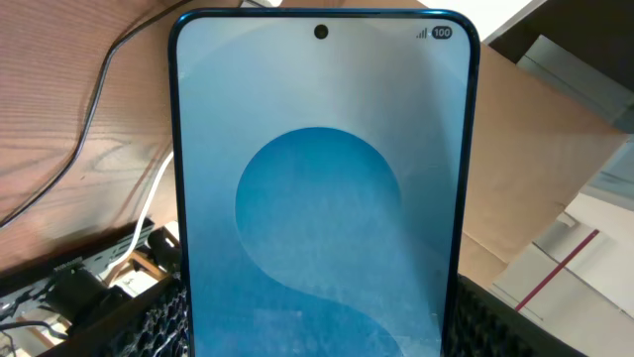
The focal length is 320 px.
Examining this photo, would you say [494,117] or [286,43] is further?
[494,117]

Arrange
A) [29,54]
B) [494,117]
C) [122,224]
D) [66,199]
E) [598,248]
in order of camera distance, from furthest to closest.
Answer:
1. [598,248]
2. [494,117]
3. [122,224]
4. [66,199]
5. [29,54]

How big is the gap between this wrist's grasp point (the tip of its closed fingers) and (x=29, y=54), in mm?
329

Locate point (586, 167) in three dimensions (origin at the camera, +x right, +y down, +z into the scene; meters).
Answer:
(0.632, -0.028, 0.752)

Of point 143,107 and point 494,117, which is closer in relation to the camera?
point 143,107

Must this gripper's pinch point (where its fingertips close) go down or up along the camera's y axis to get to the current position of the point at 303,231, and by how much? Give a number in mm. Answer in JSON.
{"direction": "up", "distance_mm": 20}

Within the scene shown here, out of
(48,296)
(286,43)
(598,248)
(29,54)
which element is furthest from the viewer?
(598,248)

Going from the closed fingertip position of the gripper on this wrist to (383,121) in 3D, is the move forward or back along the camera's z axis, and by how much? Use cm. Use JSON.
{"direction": "back", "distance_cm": 1.7}

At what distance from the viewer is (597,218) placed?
7.028ft

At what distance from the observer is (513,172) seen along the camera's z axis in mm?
794

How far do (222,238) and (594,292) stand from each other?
9.170ft

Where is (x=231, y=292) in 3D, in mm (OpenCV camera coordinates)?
(-24, 31, 87)

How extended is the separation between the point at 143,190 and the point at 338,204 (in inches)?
23.48

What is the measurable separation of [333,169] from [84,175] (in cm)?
46.3

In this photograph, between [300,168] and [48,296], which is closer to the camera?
[300,168]

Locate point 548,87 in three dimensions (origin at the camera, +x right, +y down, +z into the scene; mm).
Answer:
(537, -214, 747)

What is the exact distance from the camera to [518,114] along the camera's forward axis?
2.534 ft

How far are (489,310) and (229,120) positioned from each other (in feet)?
0.245

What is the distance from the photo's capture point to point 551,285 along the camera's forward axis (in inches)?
91.95

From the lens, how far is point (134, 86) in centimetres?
39.6

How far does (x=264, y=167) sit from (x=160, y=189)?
639mm

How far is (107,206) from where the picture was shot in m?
0.515

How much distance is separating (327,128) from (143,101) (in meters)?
0.432

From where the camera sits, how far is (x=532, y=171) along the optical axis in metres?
0.783

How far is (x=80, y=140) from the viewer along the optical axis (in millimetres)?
376

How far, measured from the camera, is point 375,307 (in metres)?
0.087

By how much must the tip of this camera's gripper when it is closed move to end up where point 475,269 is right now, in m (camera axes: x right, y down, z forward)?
(0.414, 0.205, 0.754)
